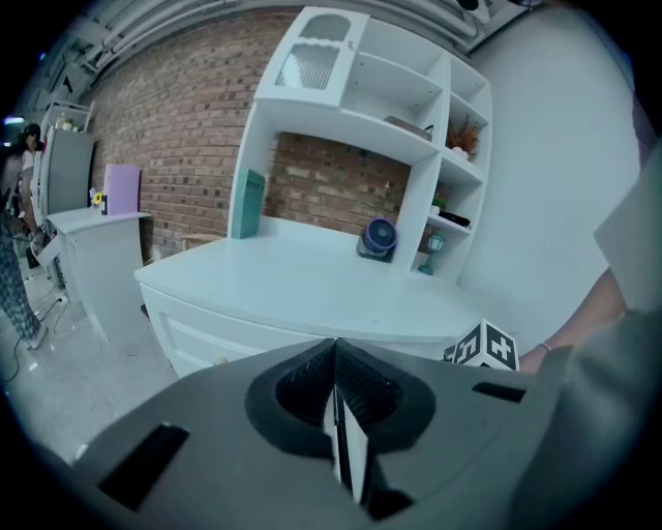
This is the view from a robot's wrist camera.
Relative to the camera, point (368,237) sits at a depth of 660 millimetres.
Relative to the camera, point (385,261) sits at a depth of 719 millimetres.
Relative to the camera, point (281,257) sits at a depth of 453 millimetres.
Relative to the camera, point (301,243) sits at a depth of 667 millimetres.
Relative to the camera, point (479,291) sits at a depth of 638 millimetres.
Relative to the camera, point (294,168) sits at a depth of 718 millimetres.
